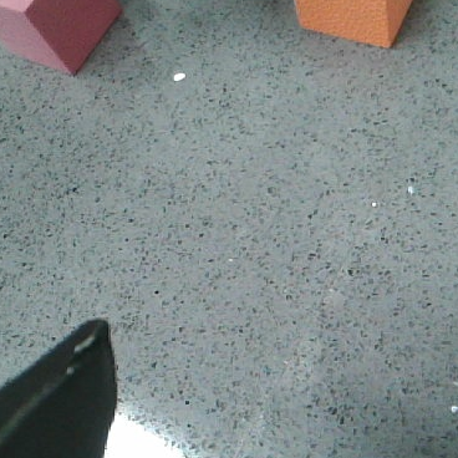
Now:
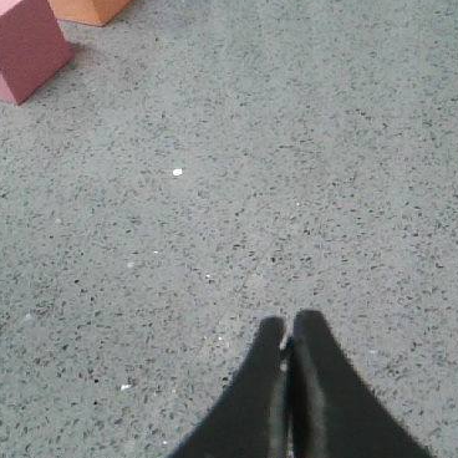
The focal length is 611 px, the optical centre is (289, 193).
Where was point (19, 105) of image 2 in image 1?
[74, 75]
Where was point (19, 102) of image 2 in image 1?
[73, 72]
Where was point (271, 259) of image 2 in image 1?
[348, 272]
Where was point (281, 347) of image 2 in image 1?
on the gripper
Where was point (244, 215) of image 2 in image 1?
[317, 218]
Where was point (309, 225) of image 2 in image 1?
[386, 231]
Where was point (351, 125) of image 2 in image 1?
[430, 101]
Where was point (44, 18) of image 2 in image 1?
out of view
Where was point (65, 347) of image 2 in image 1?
[154, 365]
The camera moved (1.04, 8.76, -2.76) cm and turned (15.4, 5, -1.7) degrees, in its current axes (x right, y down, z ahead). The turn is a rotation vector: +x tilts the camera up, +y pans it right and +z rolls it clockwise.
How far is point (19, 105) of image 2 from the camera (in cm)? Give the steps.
In image 1: (74, 75)
Lens distortion: small
Without the rotation = (74, 75) rotated by (-15.4, -5, 1.7) degrees = (17, 232)
Shift in y = 232 - 105 = 127 px
Pixels from centre = 232 - 193 = 39 px
Depth = (focal length * move down - pixels from centre * move ahead) / shift = (611 * 8.76 - 39 * (-2.76)) / 127 = (5352.36 - (-107.64)) / 127 = 5460 / 127 = 43.0 cm
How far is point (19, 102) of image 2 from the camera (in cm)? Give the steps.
In image 1: (73, 72)
Lens distortion: small
Without the rotation = (73, 72) rotated by (-15.4, -5, 1.7) degrees = (17, 229)
Shift in y = 229 - 102 = 127 px
Pixels from centre = 229 - 193 = 36 px
Depth = (focal length * move down - pixels from centre * move ahead) / shift = (611 * 8.76 - 36 * (-2.76)) / 127 = (5352.36 - (-99.36)) / 127 = 5451.72 / 127 = 42.9 cm
